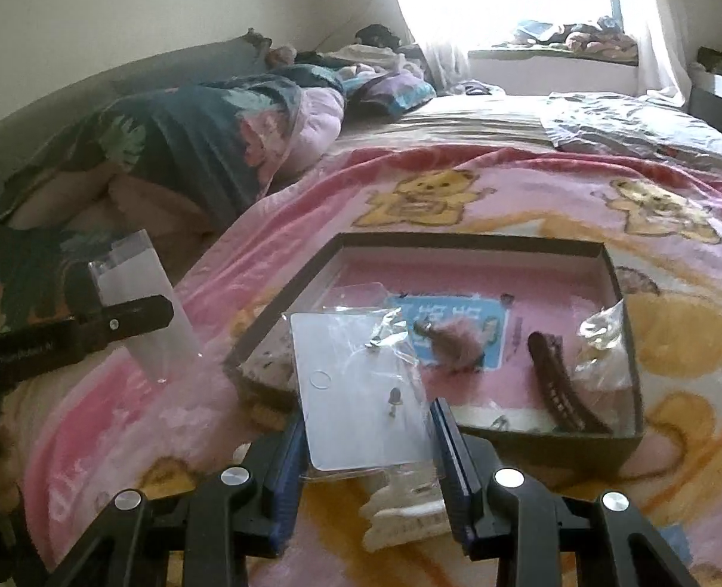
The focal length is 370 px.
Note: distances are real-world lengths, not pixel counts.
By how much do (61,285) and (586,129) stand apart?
1112 millimetres

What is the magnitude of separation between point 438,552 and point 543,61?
2905 mm

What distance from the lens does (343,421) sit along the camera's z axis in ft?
0.339

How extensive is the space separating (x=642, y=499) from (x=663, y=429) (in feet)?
0.190

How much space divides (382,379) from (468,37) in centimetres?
302.2

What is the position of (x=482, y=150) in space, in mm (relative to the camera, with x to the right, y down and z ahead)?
(233, -280, 647)

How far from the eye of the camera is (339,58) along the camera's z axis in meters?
1.949

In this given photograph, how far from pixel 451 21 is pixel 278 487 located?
9.486ft

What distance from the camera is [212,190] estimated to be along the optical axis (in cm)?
53.6

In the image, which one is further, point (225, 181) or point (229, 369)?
point (225, 181)

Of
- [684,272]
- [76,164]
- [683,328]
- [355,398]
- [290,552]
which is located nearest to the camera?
[355,398]

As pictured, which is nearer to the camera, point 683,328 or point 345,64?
point 683,328

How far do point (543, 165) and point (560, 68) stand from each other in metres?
2.288

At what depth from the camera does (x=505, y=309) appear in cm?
31.1

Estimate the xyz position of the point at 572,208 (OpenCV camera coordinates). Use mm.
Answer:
(293, -123, 441)

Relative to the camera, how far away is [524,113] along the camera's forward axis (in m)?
1.026

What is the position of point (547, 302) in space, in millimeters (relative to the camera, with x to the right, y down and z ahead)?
(171, 6, 306)

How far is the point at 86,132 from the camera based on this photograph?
1.432 ft

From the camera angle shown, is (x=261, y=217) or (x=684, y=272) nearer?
(x=684, y=272)

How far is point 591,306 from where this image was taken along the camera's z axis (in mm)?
287

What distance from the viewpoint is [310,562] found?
6.56 inches

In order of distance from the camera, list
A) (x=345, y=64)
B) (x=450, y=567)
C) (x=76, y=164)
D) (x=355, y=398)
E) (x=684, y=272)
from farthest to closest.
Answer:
(x=345, y=64)
(x=76, y=164)
(x=684, y=272)
(x=450, y=567)
(x=355, y=398)

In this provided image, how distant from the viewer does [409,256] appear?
406 millimetres
